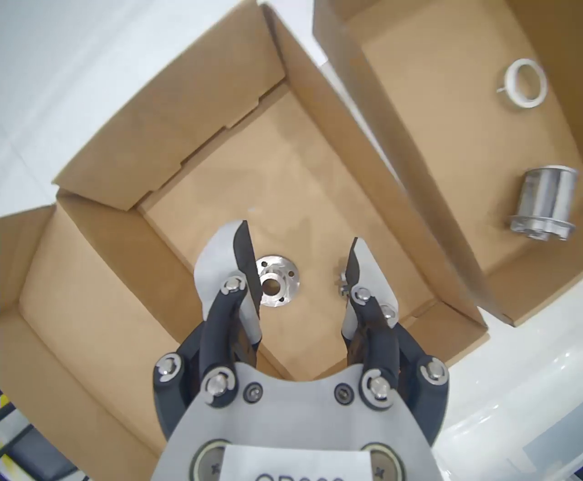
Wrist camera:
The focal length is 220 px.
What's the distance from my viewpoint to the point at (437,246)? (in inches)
Approximately 7.1 in

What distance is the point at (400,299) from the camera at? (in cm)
Approximately 23.9 cm

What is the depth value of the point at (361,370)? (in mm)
Approximately 65 mm

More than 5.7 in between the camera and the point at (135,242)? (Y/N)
Y

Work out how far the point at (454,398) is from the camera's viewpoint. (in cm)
Approximately 26.3 cm

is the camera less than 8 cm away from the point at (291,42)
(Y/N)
N

